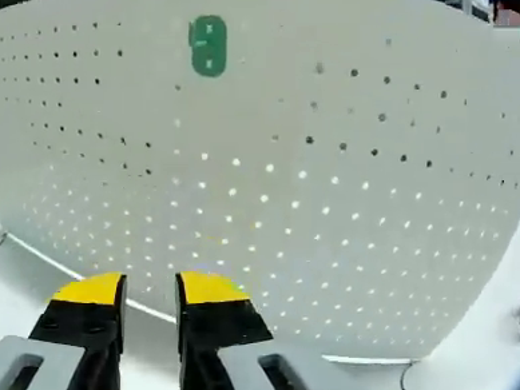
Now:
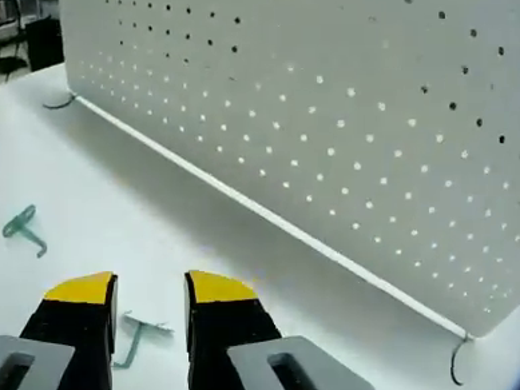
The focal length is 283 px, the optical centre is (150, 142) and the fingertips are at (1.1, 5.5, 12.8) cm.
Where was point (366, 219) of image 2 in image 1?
[291, 308]
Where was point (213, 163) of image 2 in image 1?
[144, 278]
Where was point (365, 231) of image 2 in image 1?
[293, 316]
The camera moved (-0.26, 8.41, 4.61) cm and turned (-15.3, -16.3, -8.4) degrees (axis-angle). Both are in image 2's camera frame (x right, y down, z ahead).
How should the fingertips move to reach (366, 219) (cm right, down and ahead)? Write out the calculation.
Same point in image 1: (291, 308)
Lens distortion: too large to triangulate
Estimated depth ≈ 17.7 cm
Right of the camera ≈ 17.9 cm
Down from the camera ≈ 6.4 cm
From the fingertips = (right, down, depth) − fingertips = (17.9, 6.4, 17.7) − (1.1, 5.5, 12.8) = (16.8, 0.9, 4.9) cm
Is that point where the fingertips would close? no
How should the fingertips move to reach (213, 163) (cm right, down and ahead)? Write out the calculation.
Same point in image 1: (144, 278)
Lens distortion: too large to triangulate
Estimated depth ≈ 29.5 cm
Right of the camera = (x − centre x) × depth ÷ focal length = (213 − 150) × 29.5 ÷ 283 = 6.6 cm
Down from the camera = (y − centre y) × depth ÷ focal length = (163 − 142) × 29.5 ÷ 283 = 2.2 cm
From the fingertips = (right, down, depth) − fingertips = (6.6, 2.2, 29.5) − (1.1, 5.5, 12.8) = (5.5, -3.3, 16.7) cm
Is that point where the fingertips would close? no
